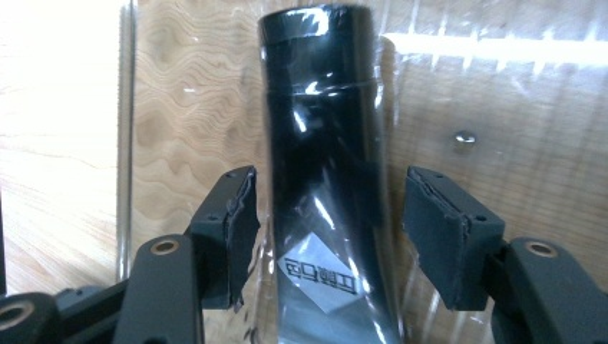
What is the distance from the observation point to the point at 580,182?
0.100 metres

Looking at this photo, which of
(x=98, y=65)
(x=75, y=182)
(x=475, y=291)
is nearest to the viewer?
(x=475, y=291)

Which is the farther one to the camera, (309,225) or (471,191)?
(471,191)

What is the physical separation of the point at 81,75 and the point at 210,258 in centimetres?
18.6

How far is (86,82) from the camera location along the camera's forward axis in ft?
0.627

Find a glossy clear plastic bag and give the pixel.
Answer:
(326, 187)

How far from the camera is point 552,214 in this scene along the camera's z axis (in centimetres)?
10.5

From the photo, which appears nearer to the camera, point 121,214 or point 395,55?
point 395,55

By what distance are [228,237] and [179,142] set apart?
11.2 centimetres

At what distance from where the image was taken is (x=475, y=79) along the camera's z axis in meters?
0.107

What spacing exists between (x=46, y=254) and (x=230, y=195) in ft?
0.837

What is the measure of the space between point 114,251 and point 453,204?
216 millimetres

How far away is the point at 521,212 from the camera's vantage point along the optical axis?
0.109m

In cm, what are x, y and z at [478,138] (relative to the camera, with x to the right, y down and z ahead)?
(6.2, -1.2, 11.0)

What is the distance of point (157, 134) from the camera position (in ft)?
0.568

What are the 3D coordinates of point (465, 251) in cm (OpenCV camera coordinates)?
(3.6, 1.8, 6.9)

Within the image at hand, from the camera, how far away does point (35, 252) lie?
0.832 feet

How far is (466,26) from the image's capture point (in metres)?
0.106
